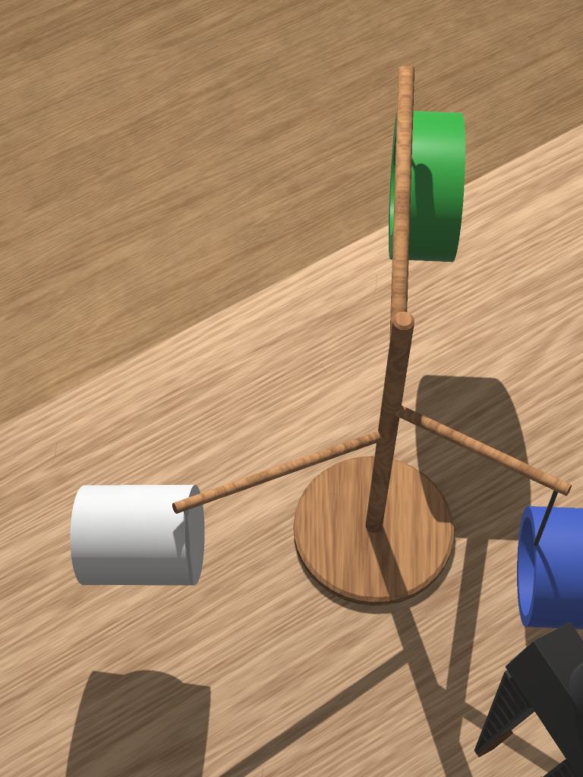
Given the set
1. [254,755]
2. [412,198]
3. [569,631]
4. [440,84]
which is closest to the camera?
[569,631]

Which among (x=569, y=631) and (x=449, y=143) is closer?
(x=569, y=631)

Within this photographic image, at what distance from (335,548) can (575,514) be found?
0.208 metres

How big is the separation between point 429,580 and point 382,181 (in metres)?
1.265

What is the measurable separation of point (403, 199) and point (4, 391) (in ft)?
4.118

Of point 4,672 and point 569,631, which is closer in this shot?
point 569,631

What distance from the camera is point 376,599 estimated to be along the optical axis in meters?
1.157

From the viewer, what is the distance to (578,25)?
251.5 centimetres

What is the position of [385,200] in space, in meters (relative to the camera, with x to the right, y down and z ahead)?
(0.152, -0.305, 2.309)

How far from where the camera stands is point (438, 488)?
1211mm

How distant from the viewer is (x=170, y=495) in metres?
1.005

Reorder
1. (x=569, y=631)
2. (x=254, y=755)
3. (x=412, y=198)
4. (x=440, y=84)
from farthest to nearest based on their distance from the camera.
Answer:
(x=440, y=84) > (x=254, y=755) > (x=412, y=198) > (x=569, y=631)

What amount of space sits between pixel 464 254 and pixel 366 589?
36.3cm

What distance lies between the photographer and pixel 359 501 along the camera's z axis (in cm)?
120.1

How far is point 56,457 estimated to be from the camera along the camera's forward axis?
1234mm

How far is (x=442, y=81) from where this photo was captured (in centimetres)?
244.3

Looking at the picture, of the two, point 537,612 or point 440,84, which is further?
point 440,84

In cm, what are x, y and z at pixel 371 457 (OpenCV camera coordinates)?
(6.9, 5.9, 122.3)

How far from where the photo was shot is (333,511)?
119.5 cm

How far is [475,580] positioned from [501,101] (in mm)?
1416

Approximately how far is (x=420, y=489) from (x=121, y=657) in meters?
0.285

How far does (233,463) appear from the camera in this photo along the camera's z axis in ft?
4.046

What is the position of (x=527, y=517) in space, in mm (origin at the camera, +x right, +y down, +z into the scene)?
(183, 100, 1103)
